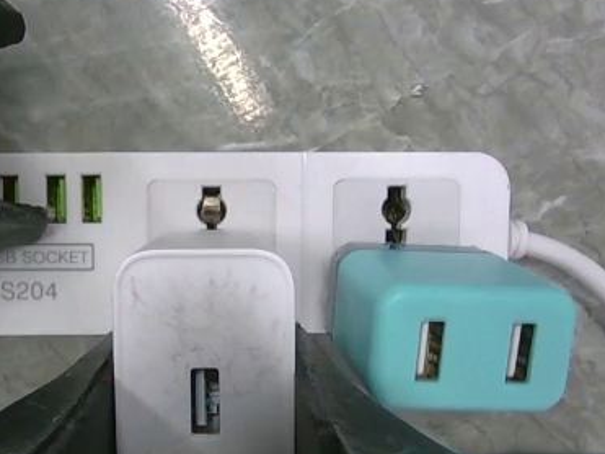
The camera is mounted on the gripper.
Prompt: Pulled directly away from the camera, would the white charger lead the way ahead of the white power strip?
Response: no

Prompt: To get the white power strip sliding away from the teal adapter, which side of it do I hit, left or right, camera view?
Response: right

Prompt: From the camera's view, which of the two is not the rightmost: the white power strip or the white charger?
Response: the white charger

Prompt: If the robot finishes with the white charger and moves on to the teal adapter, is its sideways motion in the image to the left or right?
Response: right

